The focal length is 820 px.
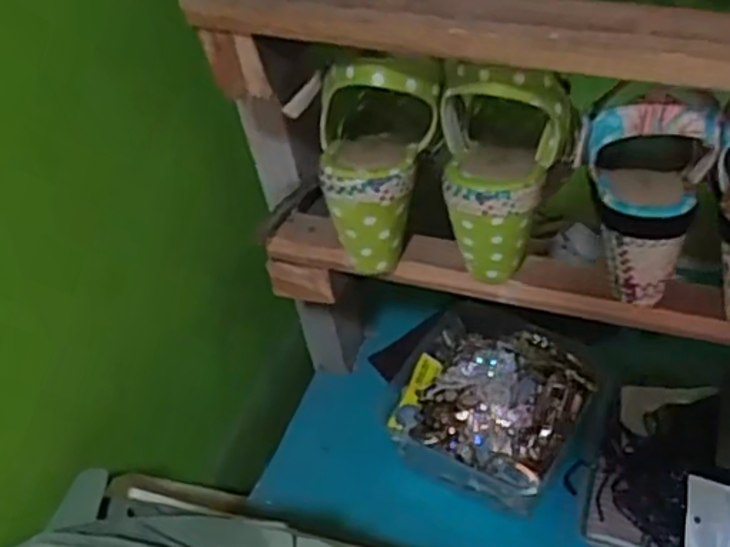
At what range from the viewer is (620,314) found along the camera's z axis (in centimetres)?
53.4

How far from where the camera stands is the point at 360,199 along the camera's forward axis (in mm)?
510

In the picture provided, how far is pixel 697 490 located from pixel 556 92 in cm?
32.8

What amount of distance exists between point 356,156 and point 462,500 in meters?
0.344

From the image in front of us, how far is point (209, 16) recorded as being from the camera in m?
0.484

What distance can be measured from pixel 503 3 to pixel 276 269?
0.284 m

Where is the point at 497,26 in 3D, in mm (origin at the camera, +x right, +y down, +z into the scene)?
(69, -128, 420)

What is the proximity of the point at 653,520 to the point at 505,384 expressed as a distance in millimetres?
163

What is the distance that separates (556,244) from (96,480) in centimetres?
53.5

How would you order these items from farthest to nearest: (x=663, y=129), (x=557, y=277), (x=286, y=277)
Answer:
(x=286, y=277) > (x=557, y=277) > (x=663, y=129)

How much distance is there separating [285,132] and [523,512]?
37.8cm

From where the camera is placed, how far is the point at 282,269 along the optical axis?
0.627m

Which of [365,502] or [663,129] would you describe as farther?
[365,502]

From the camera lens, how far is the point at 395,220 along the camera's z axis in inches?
21.03

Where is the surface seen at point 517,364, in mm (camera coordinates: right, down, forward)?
(136, 81, 717)

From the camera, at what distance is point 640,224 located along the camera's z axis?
1.497ft

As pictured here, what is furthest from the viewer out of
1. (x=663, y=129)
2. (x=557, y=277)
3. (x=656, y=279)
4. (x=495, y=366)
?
(x=495, y=366)

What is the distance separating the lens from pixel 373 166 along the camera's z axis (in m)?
0.507

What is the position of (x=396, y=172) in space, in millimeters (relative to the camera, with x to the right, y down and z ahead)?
(20, -62, 504)

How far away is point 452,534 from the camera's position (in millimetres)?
706

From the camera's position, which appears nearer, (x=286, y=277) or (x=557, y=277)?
(x=557, y=277)

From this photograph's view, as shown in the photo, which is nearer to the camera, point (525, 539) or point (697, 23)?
point (697, 23)

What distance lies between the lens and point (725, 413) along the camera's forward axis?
0.690 metres
